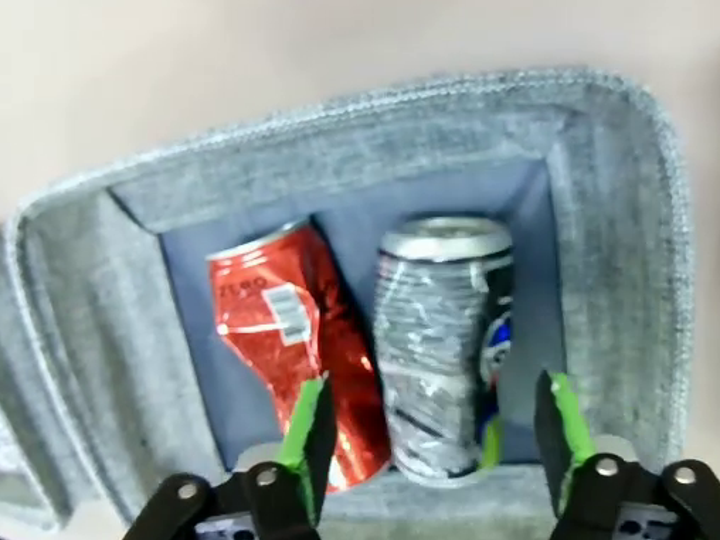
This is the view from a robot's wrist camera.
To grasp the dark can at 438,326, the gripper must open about 0.051 m.
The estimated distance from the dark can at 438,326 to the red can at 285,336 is 0.071 m.
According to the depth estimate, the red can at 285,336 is 0.221 m from the camera.
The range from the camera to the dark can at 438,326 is 0.190 m.
